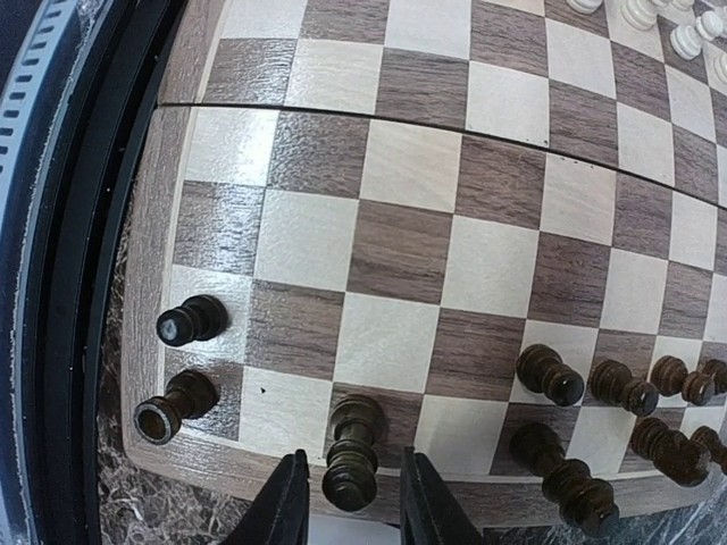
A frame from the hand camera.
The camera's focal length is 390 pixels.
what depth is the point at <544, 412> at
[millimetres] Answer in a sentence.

Along the camera's viewing axis, the point at <544, 412> is 122 mm out.

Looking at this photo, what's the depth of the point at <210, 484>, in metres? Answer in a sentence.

From the lens, the point at <210, 484> is about 0.128 m away.

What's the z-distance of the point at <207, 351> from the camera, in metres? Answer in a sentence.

The point at <207, 351> has a depth from the camera of 0.126 m.

